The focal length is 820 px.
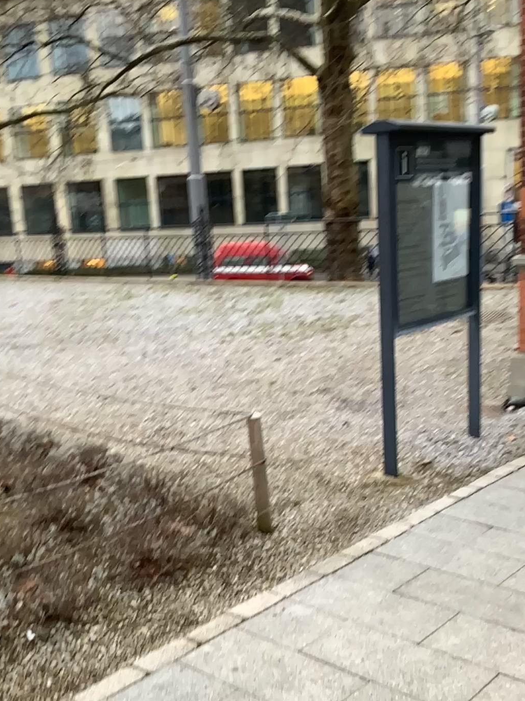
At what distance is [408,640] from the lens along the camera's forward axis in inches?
110

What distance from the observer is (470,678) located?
100 inches

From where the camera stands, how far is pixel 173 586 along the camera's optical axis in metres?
3.36

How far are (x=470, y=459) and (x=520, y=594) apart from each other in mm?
1828

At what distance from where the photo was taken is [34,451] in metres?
4.43

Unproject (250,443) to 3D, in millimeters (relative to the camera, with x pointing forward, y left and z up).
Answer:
(4051, 60, -463)

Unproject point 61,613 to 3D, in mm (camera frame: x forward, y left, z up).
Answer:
(3124, 778, -1016)

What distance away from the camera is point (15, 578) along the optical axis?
315 centimetres

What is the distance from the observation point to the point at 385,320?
466cm

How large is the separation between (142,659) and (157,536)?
84 centimetres

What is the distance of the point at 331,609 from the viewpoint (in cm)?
307

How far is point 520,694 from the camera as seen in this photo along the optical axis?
8.07ft

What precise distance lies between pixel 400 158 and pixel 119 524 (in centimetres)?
265

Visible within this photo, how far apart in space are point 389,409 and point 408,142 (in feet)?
5.03

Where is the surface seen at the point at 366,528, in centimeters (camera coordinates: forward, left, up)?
(393, -50, -86)

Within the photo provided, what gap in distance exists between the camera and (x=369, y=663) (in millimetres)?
2659
